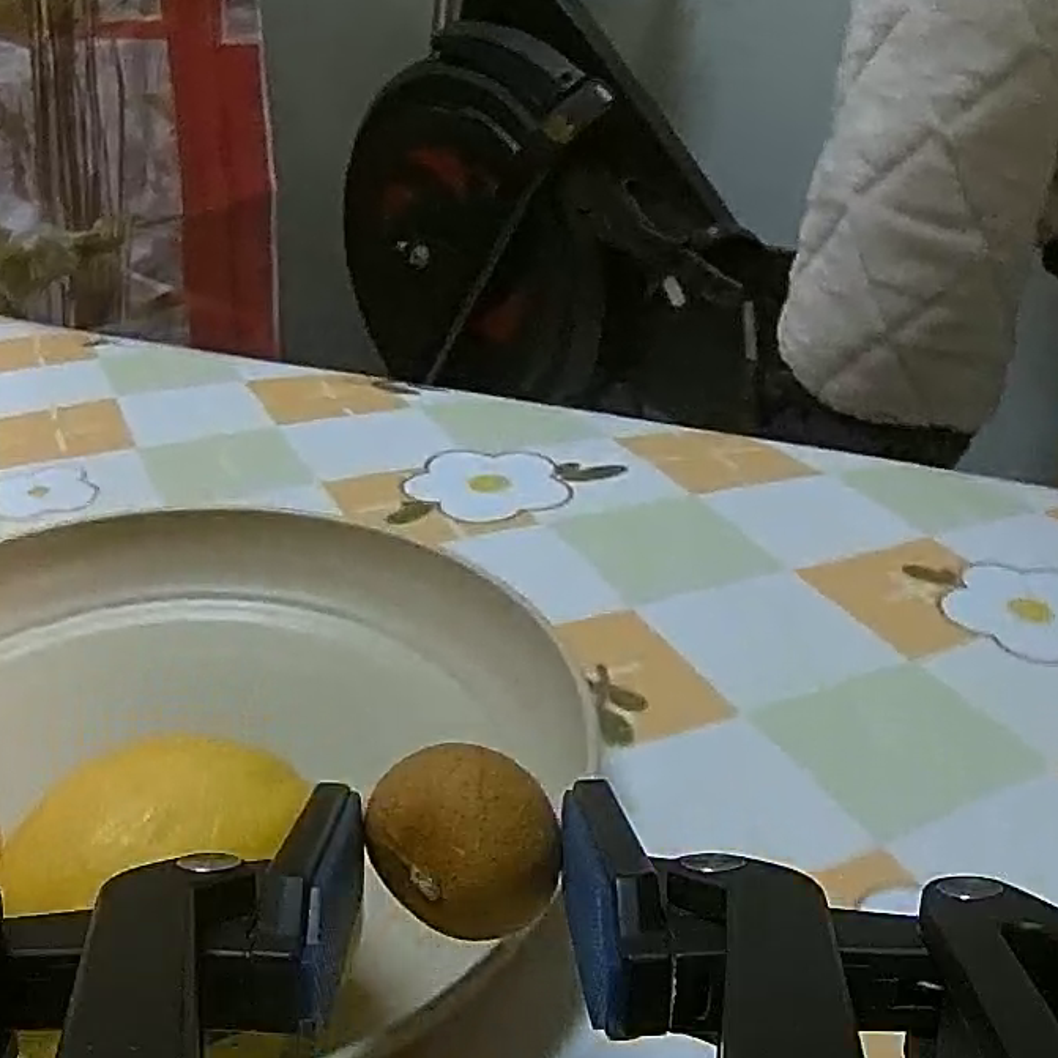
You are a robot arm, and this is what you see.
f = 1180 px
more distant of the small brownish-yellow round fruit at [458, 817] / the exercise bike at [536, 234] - The exercise bike
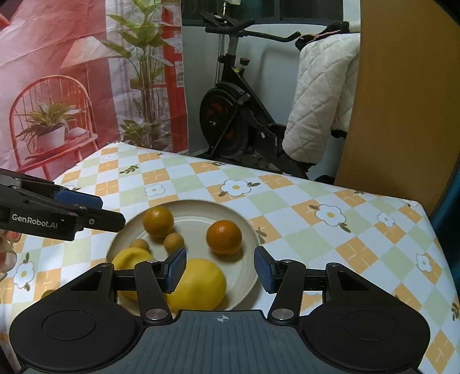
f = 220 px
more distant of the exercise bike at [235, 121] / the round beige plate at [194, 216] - The exercise bike
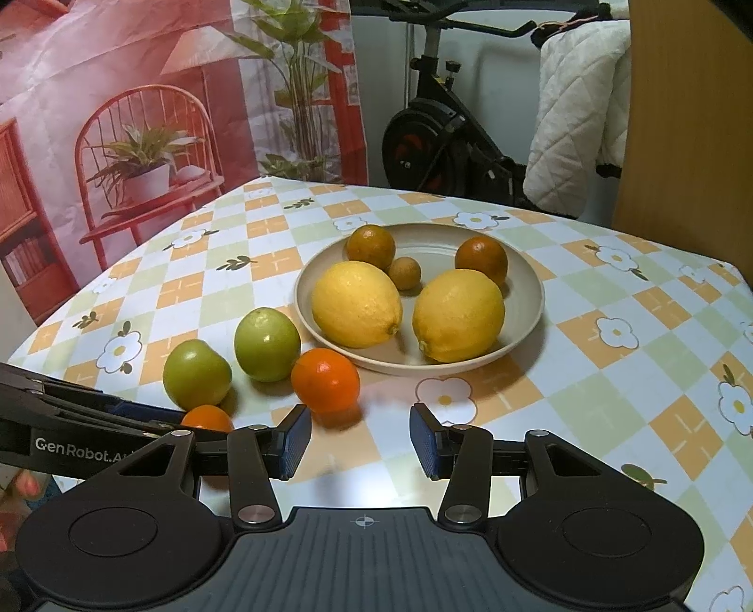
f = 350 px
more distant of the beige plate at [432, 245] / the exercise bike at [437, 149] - The exercise bike
